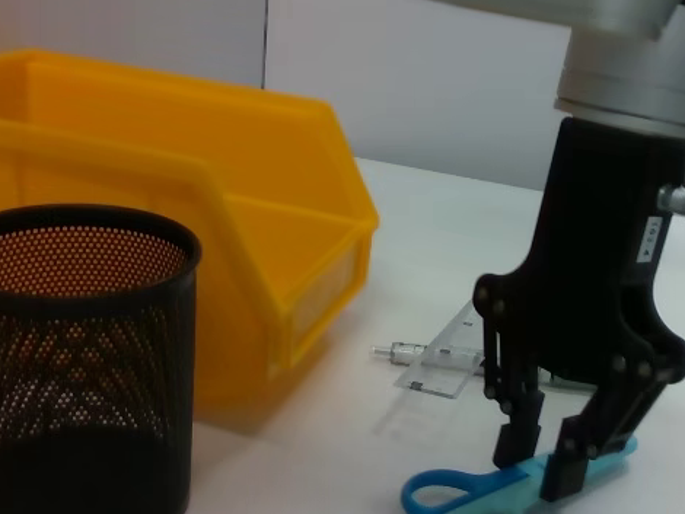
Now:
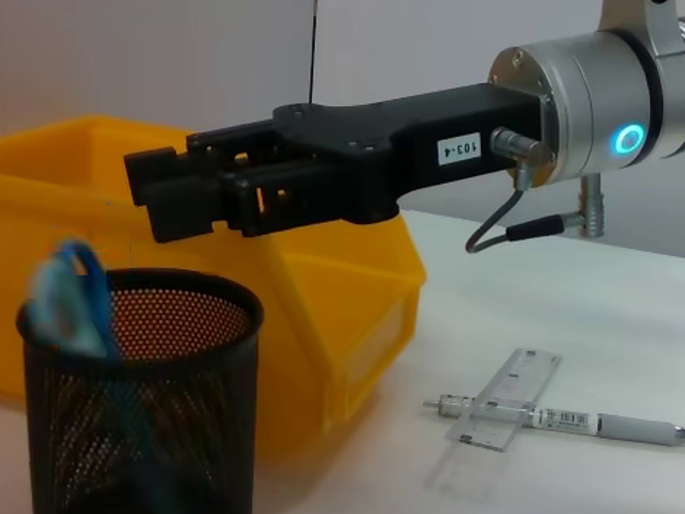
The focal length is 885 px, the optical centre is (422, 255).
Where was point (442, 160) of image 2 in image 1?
moved
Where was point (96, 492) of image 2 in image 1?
[23, 436]
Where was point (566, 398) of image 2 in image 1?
hidden
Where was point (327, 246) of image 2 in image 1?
[277, 190]
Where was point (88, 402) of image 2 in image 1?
[11, 342]
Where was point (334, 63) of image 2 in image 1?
[290, 4]
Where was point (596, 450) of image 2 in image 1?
[548, 398]
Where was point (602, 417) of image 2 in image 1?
hidden
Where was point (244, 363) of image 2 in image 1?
[179, 303]
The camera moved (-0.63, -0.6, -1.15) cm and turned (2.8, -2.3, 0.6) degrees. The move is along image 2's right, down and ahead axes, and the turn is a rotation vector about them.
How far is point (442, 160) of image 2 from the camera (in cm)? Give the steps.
In image 1: it moved, so can't triangulate
Estimated depth ≈ 31.7 cm
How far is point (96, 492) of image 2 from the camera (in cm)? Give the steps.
In image 1: (23, 436)
Lens distortion: small
Corrected for the turn = (23, 436) rotated by (-2.8, 2.3, -0.6) degrees = (63, 482)
Shift in x = 63 - 96 = -33 px
Pixels from centre = 63 - 422 = -359 px
Depth = (focal length × move right - pixels from centre × move ahead) / shift = (885 × (-0.63) - (-359) × (-1.15)) / (-33) = (-557.55 - 412.85) / (-33) = -970.4 / (-33) = 29.4 cm
